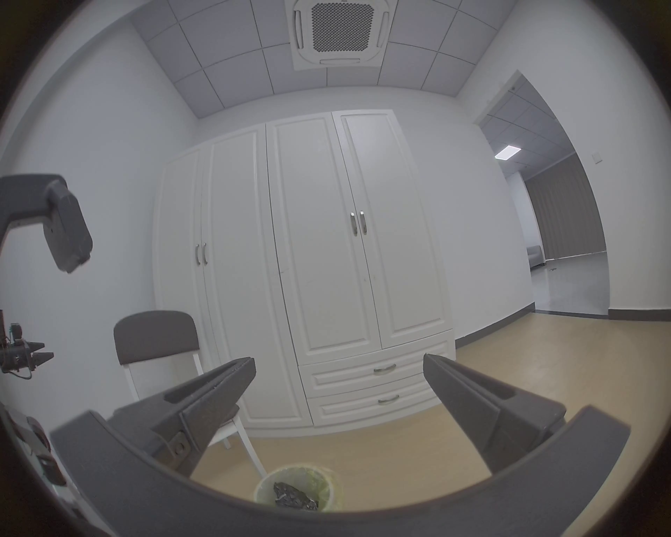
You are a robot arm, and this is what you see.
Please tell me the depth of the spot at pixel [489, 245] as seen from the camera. 56.7in.
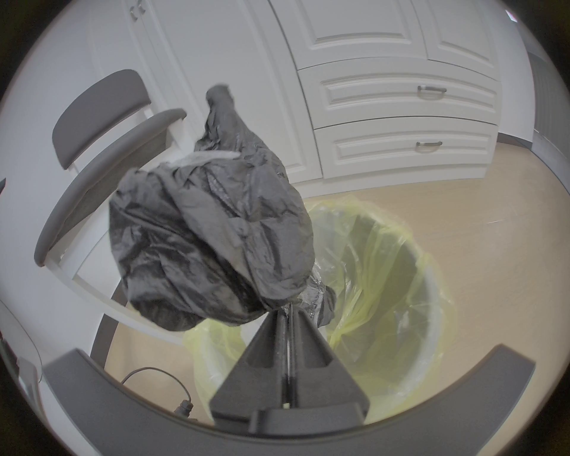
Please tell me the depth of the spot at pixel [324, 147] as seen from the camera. 18.3in.
